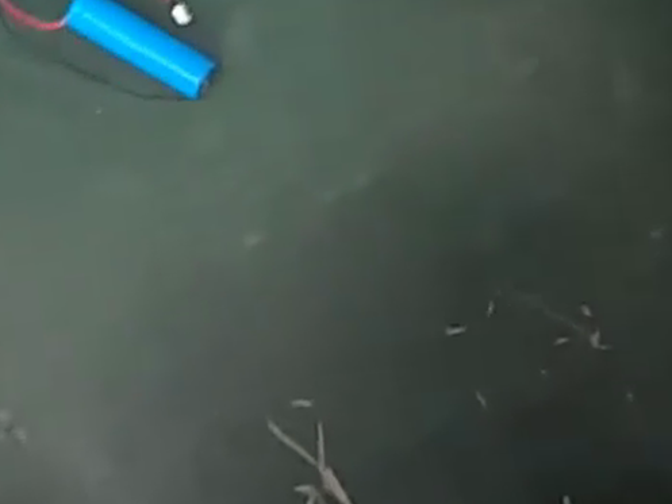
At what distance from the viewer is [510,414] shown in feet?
1.115

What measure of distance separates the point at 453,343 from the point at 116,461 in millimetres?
125

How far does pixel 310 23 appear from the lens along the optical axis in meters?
0.333

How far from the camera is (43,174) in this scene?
13.50 inches

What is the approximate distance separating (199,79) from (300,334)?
0.093m

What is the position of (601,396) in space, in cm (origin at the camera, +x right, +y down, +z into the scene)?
(8.8, 4.8, 33.7)

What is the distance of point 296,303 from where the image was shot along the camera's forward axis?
34.2 cm

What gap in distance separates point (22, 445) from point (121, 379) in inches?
1.65

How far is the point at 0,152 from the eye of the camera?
34.3cm

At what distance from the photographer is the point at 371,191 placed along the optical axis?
0.338m

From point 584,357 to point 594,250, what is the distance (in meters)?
0.036

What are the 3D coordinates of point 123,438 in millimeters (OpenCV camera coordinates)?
(-75, 65, 351)

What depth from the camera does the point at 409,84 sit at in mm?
333

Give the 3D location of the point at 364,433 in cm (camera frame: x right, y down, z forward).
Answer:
(1.0, 6.1, 34.2)

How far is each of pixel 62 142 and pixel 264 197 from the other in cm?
7.3

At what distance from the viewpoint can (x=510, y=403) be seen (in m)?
0.339

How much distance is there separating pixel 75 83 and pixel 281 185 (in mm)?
80

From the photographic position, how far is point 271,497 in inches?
13.68
